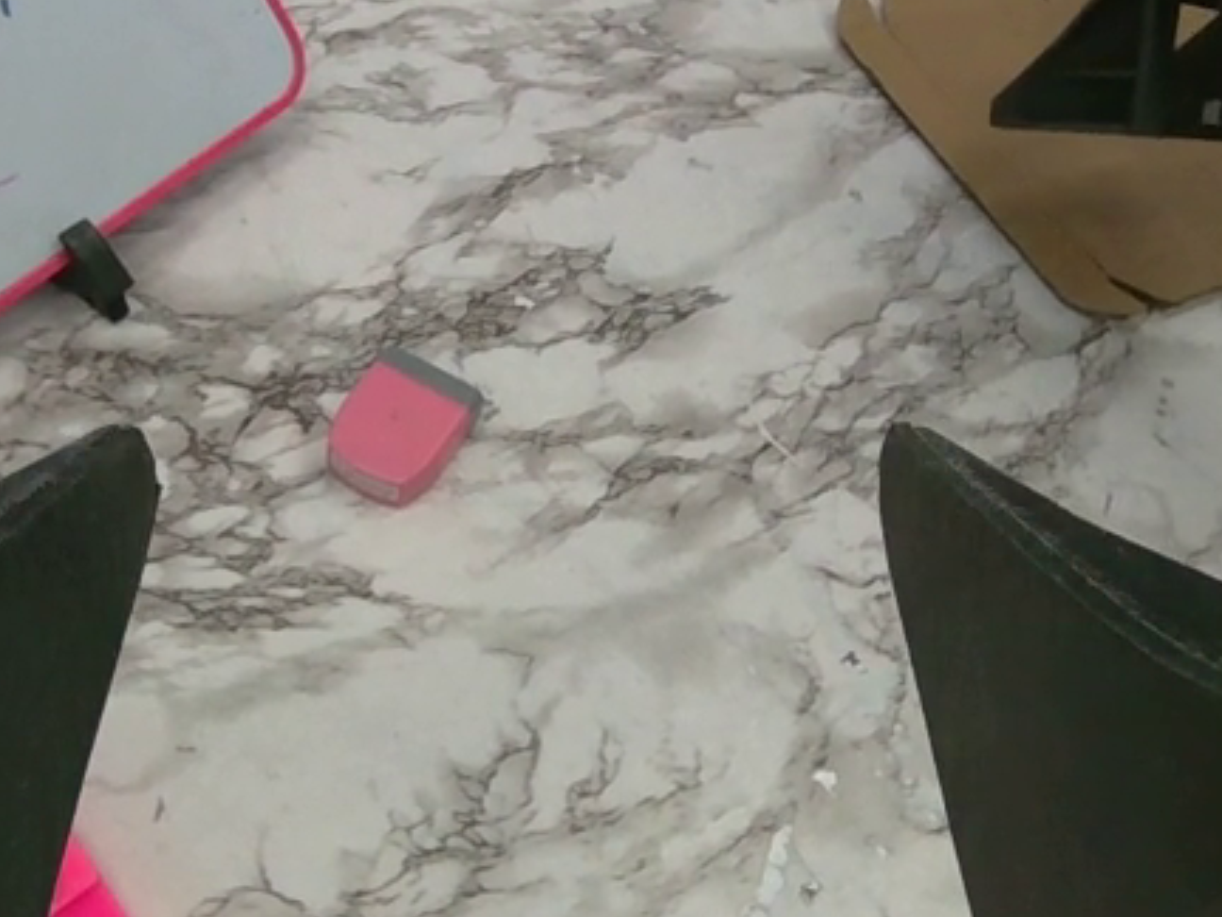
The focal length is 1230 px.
The real width of the pink eraser at (405, 417) is roughly 4.4 cm.
The depth of the pink eraser at (405, 417) is 45.2 cm.
